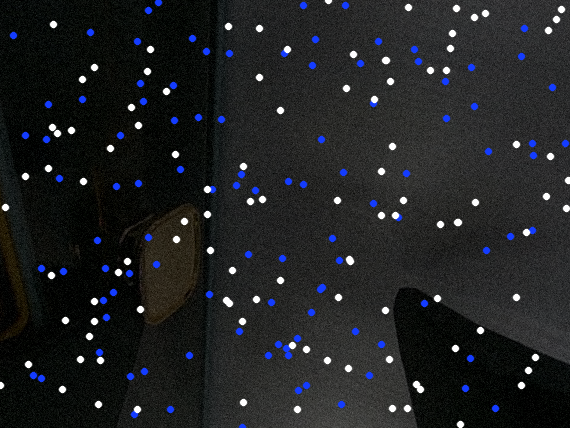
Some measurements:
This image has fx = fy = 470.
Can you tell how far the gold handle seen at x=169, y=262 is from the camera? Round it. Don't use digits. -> fourteen centimetres
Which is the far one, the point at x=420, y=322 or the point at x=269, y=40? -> the point at x=269, y=40
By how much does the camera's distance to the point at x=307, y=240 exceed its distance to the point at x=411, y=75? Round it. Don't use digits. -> four centimetres
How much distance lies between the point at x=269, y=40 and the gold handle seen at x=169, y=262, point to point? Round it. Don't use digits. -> seven centimetres
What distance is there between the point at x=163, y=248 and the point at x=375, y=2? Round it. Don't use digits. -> nine centimetres
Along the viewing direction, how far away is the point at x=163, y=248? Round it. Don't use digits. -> thirteen centimetres
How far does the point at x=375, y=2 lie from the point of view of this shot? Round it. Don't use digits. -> twelve centimetres
